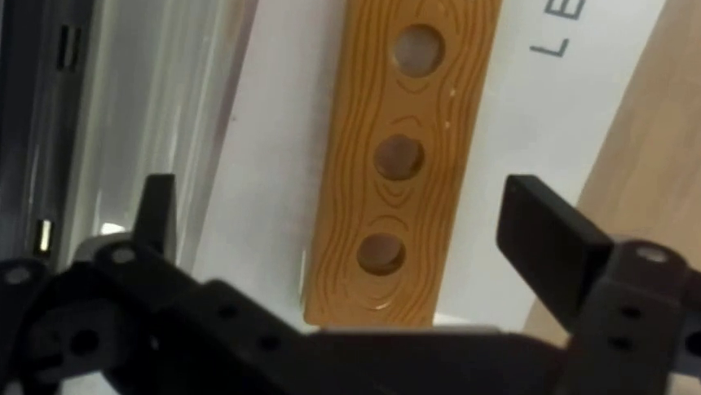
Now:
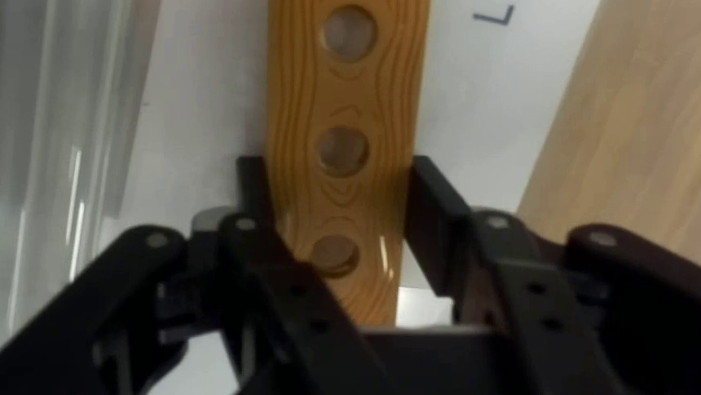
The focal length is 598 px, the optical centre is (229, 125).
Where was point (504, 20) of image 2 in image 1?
[559, 52]
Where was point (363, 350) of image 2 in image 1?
on the gripper
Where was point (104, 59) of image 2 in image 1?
[198, 78]
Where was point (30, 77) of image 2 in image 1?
[133, 94]
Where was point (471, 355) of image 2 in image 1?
on the gripper
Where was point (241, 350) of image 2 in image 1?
on the gripper
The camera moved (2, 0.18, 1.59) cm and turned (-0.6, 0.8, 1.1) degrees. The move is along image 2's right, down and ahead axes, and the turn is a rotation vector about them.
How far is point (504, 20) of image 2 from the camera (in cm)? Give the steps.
Match in image 1: (559, 52)
Lens distortion: small
Without the rotation = (559, 52) rotated by (0.6, -0.8, -1.1) degrees = (547, 40)
Disparity in x = 547 − 504 = 43 px
Pixels from centre = 547 − 229 = 318 px
Depth = (focal length × move right − pixels from centre × move ahead) ÷ disparity = (598 × 2 − 318 × 1.59) ÷ 43 = (1196 − 505.62) ÷ 43 = 690.38 ÷ 43 = 16.1 cm
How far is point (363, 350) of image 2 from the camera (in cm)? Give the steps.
Match in image 1: it moves with the camera, so can't triangulate
Estimated depth ≈ 8.1 cm
